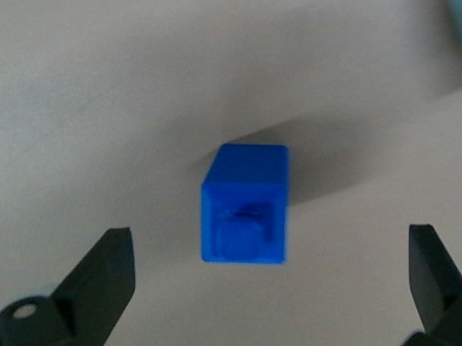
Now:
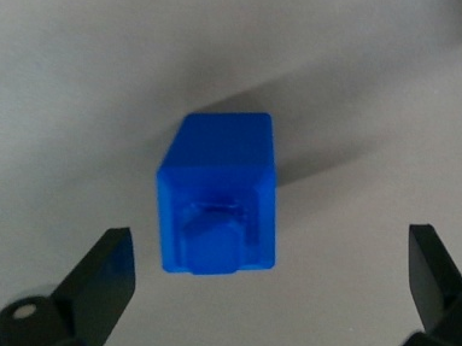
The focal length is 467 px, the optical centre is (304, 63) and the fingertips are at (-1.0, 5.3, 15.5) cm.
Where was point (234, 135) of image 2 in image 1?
[259, 161]
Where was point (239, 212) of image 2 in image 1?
[260, 217]
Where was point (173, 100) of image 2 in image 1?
[210, 133]
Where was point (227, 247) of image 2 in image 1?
[250, 243]
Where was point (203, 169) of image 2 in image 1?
[235, 185]
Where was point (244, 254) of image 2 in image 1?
[262, 249]
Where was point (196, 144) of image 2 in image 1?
[229, 166]
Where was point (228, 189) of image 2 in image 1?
[252, 201]
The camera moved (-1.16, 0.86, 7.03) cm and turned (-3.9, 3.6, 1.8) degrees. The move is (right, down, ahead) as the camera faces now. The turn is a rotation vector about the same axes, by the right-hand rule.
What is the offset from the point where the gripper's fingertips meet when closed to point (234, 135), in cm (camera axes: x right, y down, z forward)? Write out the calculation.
Match in image 1: (259, 161)
Lens distortion: small
With the camera's turn undone = (259, 161) rotated by (3.9, -3.6, -1.8) degrees = (232, 131)
Disparity in y = 131 - 135 = -4 px, too small to triangulate
Estimated depth ≈ 21.5 cm
Right of the camera = (x - centre x) · depth / focal length = (234 - 304) · 21.5 / 467 = -3.2 cm
Down from the camera = (y - centre y) · depth / focal length = (135 - 63) · 21.5 / 467 = 3.3 cm
From the fingertips = (right, down, depth) - fingertips = (-3.2, 3.3, 21.5) - (-1.0, 5.3, 15.5) = (-2.2, -2.0, 6.0) cm
Is that point where the fingertips would close? no
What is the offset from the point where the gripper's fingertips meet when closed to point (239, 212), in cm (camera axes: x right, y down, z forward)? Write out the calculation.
Match in image 1: (260, 217)
Lens distortion: small
With the camera's turn undone = (260, 217) rotated by (3.9, -3.6, -1.8) degrees = (236, 185)
Disparity in y = 185 - 212 = -27 px
Pixels from centre = 185 - 63 = 122 px
Depth = (focal length · move down - pixels from centre · move ahead) / disparity = (467 · 0.86 - 122 · 7.03) / (-27) = (401.62 - 857.66) / (-27) = -456.04 / (-27) = 16.9 cm
Right of the camera = (x - centre x) · depth / focal length = (239 - 304) · 16.9 / 467 = -2.4 cm
Down from the camera = (y - centre y) · depth / focal length = (212 - 63) · 16.9 / 467 = 5.4 cm
From the fingertips = (right, down, depth) - fingertips = (-2.4, 5.4, 16.9) - (-1.0, 5.3, 15.5) = (-1.4, 0.1, 1.4) cm
Is that point where the fingertips would close? maybe
